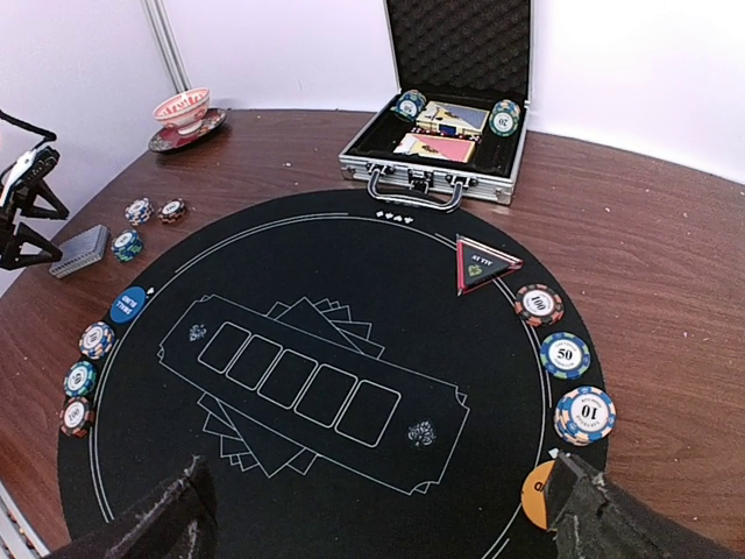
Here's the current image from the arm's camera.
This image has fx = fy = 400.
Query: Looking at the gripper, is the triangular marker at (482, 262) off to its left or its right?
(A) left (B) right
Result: (B)
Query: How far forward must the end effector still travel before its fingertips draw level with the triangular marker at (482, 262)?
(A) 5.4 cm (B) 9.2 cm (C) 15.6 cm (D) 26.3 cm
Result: (D)
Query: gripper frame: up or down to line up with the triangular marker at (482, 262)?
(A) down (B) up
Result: (A)
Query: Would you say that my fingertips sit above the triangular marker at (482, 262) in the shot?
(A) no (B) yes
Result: (A)
